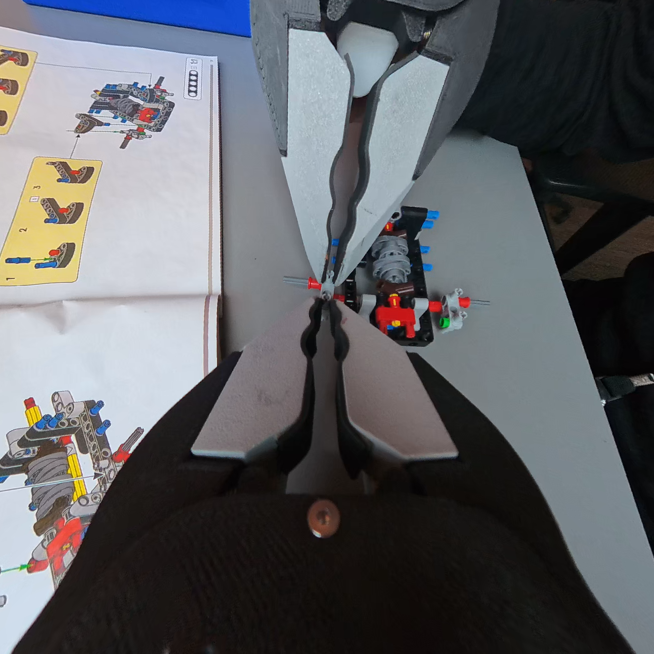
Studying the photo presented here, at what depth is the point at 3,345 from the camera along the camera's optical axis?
129mm

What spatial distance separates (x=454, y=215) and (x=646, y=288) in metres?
0.181

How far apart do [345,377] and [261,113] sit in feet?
0.886

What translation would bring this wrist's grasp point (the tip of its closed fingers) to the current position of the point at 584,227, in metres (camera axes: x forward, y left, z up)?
(0.274, -0.399, 0.140)

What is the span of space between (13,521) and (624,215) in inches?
24.93

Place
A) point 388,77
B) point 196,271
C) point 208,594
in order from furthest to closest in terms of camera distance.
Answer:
point 196,271 > point 388,77 > point 208,594

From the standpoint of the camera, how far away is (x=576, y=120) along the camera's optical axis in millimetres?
259

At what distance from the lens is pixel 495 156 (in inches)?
10.86

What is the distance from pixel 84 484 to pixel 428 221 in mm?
232

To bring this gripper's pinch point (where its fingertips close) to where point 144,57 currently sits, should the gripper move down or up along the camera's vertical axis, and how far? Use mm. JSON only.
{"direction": "up", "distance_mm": 224}

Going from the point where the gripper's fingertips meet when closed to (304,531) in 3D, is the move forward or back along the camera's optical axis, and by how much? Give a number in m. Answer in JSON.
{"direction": "back", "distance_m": 0.104}

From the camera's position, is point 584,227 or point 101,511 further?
point 584,227

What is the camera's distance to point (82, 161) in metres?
0.189

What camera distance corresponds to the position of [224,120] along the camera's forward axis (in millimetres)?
236

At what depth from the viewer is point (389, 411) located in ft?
0.244

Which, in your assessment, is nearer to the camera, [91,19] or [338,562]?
[338,562]

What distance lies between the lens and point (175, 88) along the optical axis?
0.234m

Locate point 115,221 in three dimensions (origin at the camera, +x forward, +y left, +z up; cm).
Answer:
(17.5, 13.5, 6.8)

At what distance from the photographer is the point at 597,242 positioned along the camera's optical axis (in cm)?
42.0

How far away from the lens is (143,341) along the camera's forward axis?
14.1cm

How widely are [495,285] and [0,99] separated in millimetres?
390

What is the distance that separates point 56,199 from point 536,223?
0.368m

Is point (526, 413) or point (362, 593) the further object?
point (526, 413)

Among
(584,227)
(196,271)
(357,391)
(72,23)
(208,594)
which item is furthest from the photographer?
(584,227)

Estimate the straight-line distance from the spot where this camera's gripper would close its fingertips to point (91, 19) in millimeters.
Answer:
373

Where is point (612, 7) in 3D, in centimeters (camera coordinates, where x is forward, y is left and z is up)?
(22.5, -23.4, 26.1)

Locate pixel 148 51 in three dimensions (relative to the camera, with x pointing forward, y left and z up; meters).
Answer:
(0.248, 0.162, 0.249)
